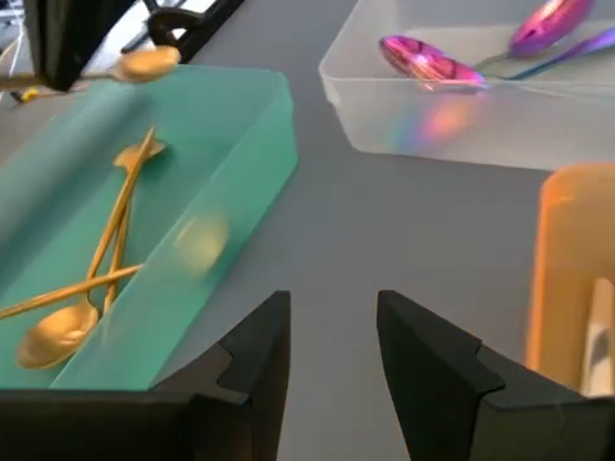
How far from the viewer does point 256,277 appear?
269 millimetres

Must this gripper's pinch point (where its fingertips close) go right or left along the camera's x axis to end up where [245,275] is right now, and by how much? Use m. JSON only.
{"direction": "left", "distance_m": 0.048}

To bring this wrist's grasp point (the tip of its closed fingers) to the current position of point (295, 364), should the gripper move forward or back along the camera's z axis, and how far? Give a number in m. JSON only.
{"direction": "forward", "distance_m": 0.119}

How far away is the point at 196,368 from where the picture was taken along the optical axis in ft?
0.21

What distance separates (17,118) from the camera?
2.44 meters

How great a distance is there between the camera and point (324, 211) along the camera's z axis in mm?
288

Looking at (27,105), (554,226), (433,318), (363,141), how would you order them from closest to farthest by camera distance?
(433,318) < (554,226) < (363,141) < (27,105)

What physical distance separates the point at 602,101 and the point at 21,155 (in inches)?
14.89

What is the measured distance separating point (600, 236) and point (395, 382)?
0.16 meters

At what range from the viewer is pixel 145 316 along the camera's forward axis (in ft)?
0.70

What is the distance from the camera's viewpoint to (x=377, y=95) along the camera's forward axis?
0.846ft

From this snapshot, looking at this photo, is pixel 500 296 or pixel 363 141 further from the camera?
pixel 363 141

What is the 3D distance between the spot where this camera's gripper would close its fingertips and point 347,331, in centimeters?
13.0

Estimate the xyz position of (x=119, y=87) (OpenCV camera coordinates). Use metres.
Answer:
(-0.160, -0.121, 0.346)

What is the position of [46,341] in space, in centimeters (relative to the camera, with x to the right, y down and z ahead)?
(-16.5, 7.0, 25.4)

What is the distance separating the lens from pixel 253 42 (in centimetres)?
45.4

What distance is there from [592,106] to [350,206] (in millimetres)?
144

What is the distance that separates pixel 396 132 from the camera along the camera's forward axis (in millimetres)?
280

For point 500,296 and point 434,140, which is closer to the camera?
point 500,296

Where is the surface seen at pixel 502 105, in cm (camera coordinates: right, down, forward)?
(10.8, -6.9, 23.3)

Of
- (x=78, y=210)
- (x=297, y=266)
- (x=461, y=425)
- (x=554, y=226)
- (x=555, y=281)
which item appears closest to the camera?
(x=461, y=425)

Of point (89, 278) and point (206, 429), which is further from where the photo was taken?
point (89, 278)

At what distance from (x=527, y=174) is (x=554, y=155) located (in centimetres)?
1.9

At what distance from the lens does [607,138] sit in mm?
229

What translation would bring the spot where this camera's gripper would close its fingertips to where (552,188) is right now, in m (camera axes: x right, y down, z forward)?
(0.099, -0.038, 0.072)

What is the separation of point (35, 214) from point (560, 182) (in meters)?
0.35

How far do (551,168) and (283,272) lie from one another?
0.18 meters
